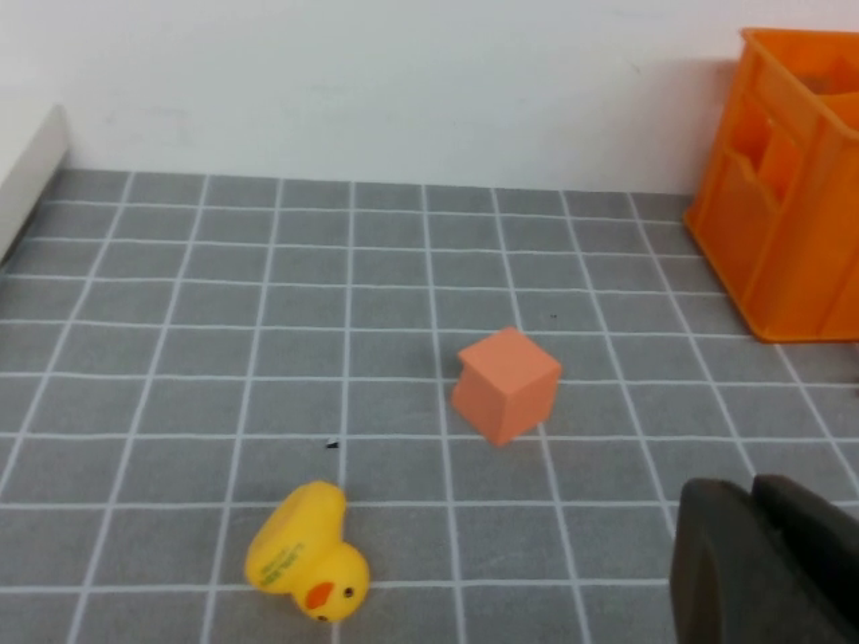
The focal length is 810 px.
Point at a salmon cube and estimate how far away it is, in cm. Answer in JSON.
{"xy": [503, 384], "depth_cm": 37.7}
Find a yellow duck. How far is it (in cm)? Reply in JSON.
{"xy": [305, 553], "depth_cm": 30.0}
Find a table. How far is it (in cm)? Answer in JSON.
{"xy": [201, 336], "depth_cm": 44.7}
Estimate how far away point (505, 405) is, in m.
0.377
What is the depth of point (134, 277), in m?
0.484
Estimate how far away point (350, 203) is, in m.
0.562
